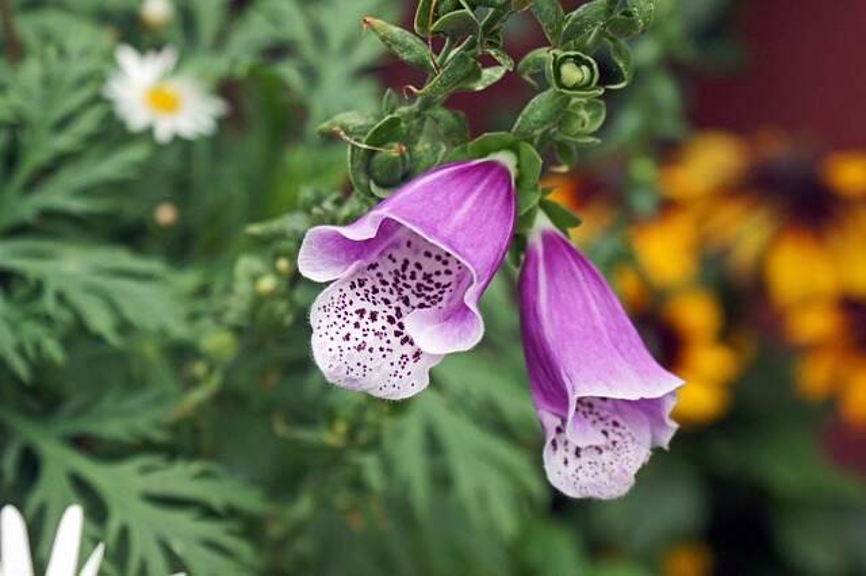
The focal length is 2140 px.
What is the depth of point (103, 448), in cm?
47.5
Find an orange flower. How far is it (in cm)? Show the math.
Location: (778, 211)
Edge pixels: (675, 157), (865, 262)
Span in the image = sqrt((865 - 675)^2 + (262 - 157)^2) = 217 px
Actual span: about 7.3 cm
Distance = focal length * actual span / span in the image = 2140 * 7.3 / 217 = 72.0 cm
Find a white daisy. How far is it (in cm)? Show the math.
Location: (160, 96)
Edge pixels: (117, 72), (215, 129)
Span in the image = sqrt((215 - 117)^2 + (129 - 72)^2) = 113 px
Actual span: about 2.7 cm
Distance = focal length * actual span / span in the image = 2140 * 2.7 / 113 = 51.1 cm
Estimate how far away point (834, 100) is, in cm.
91.4
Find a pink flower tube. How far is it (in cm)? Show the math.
Location: (587, 373)
Edge pixels: (544, 222), (623, 492)
Span in the image = sqrt((623 - 544)^2 + (492 - 222)^2) = 281 px
Actual span: about 4.8 cm
Distance = focal length * actual span / span in the image = 2140 * 4.8 / 281 = 36.6 cm
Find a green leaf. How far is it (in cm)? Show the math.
Location: (402, 43)
Edge pixels: (364, 18), (435, 68)
Span in the image = sqrt((435 - 364)^2 + (68 - 18)^2) = 87 px
Actual span: about 1.4 cm
Distance = focal length * actual span / span in the image = 2140 * 1.4 / 87 = 34.4 cm
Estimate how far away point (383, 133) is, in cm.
36.1
